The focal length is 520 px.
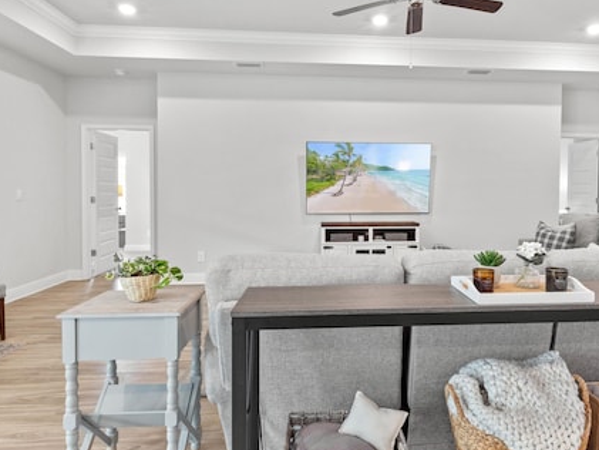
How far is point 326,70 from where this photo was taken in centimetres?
583

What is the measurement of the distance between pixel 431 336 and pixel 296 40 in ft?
14.6

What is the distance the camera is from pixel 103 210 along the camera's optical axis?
23.1ft

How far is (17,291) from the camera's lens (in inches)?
223

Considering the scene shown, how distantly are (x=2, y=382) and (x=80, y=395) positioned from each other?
1.73ft

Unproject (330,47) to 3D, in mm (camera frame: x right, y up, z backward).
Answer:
(342, 1877, -5498)

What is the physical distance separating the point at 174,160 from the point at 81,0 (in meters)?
1.96

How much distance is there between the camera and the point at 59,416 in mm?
2743

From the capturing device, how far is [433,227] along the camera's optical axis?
248 inches

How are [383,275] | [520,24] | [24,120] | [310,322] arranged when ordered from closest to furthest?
1. [310,322]
2. [383,275]
3. [520,24]
4. [24,120]

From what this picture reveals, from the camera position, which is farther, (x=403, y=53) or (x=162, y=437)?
(x=403, y=53)

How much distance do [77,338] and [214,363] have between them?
510mm

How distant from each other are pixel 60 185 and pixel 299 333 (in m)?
5.70

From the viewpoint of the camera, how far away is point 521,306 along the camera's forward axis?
1448 millimetres

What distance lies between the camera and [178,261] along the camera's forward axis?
6.32 m

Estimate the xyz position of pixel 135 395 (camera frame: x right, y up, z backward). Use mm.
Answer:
(-671, -707, -2235)

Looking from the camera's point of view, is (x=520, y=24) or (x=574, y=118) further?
(x=574, y=118)

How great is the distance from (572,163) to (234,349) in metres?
7.19

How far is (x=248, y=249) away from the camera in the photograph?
248 inches

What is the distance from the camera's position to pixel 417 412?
174 centimetres

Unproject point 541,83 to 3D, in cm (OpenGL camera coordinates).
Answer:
(298, 175, -611)

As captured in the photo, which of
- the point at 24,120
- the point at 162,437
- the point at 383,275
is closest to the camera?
the point at 383,275
